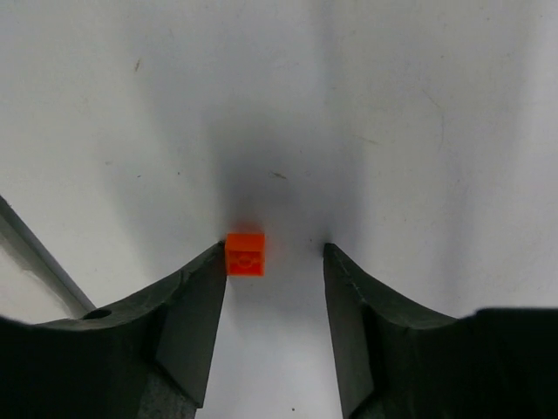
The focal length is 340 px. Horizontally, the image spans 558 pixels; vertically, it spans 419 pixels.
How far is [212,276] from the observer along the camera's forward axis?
0.398 feet

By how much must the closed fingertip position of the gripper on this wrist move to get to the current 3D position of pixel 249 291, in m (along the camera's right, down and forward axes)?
(-0.012, 0.022, 0.014)

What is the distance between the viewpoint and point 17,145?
12.1 centimetres

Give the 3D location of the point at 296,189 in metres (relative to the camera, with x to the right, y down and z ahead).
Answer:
(0.004, -0.007, 0.131)

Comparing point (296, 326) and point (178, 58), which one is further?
point (296, 326)

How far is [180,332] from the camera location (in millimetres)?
87

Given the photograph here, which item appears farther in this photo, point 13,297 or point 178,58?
point 13,297

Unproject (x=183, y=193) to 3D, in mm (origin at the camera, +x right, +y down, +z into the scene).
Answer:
(-39, -6, 132)

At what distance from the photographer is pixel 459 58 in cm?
10.3

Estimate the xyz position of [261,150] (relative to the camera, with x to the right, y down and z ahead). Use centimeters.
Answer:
(-0.8, -2.0, 12.1)

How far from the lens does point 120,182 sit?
130 mm

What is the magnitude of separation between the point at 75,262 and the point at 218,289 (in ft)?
0.241

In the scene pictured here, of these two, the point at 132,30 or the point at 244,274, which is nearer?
the point at 132,30

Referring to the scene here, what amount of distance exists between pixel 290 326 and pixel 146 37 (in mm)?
143

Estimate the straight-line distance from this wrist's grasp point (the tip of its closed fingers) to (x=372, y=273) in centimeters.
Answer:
4.7

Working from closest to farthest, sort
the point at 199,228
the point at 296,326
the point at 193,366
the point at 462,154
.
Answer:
the point at 193,366, the point at 462,154, the point at 199,228, the point at 296,326

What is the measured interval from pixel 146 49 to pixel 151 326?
8.1cm

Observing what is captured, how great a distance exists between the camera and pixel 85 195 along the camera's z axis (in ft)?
0.436

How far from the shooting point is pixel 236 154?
0.122 meters

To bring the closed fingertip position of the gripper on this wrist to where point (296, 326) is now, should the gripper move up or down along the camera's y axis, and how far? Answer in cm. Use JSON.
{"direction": "down", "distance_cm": 4.3}

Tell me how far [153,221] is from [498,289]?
16.1 cm

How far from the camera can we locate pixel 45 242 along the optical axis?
0.147m

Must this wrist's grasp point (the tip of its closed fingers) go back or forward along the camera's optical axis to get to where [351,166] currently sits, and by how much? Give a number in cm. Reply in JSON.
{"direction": "back", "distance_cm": 2.4}

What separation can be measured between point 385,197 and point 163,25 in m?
0.095

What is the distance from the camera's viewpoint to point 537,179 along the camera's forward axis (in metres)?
0.127

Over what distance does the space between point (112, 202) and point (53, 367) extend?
0.326ft

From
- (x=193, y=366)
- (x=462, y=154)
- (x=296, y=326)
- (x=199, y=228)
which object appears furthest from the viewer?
(x=296, y=326)
